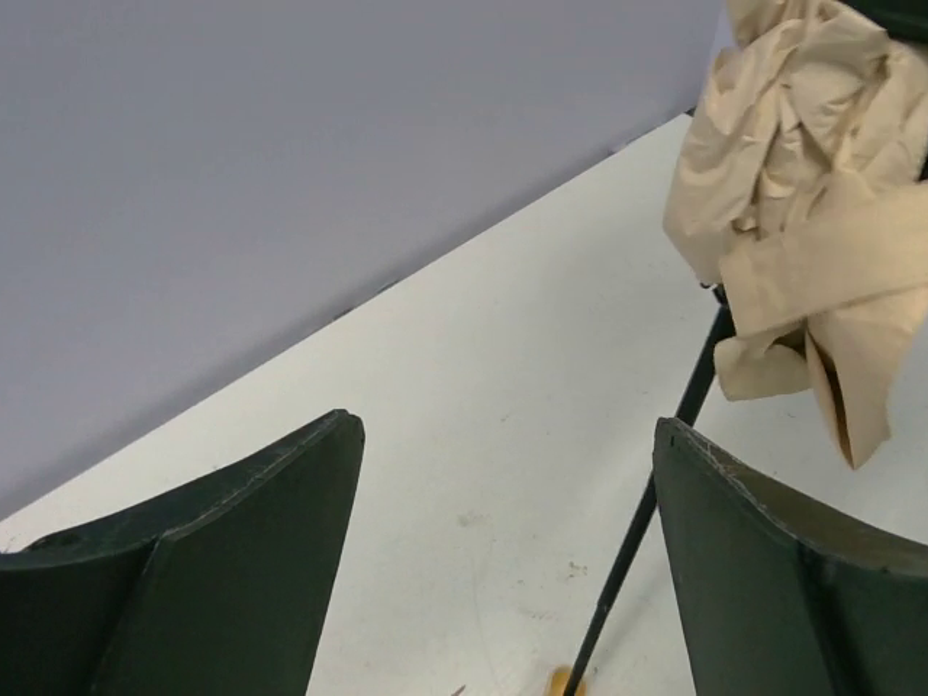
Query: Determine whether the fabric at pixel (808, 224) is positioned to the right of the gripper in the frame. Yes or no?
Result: yes
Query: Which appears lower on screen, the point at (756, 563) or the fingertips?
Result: the point at (756, 563)
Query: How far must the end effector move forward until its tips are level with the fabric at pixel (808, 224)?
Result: 8.5 cm
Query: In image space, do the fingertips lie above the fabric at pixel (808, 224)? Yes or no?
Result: no
